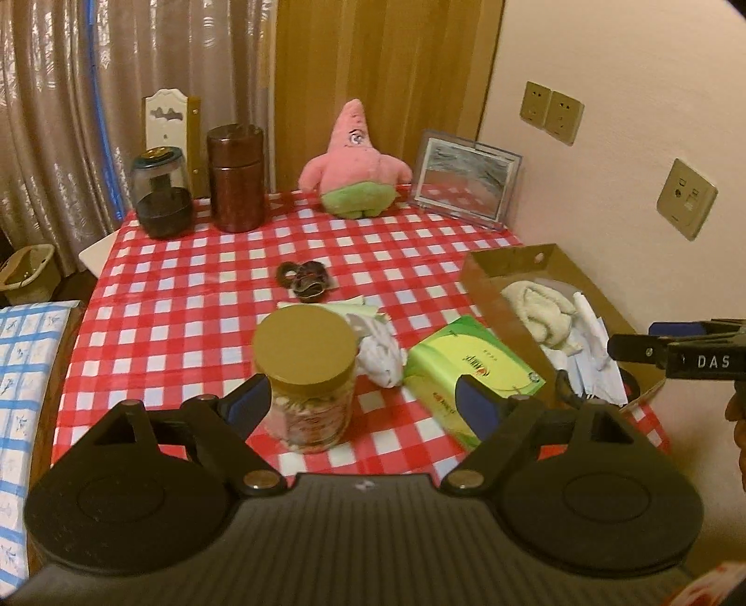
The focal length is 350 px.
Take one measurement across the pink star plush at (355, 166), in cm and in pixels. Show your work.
True span ≈ 17.8 cm
Opposite edges: (328, 144), (396, 199)
Apparent span = √((396 - 328)² + (199 - 144)²) = 87 px
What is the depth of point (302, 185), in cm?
63.7
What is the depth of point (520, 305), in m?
0.422
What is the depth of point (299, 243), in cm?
61.9
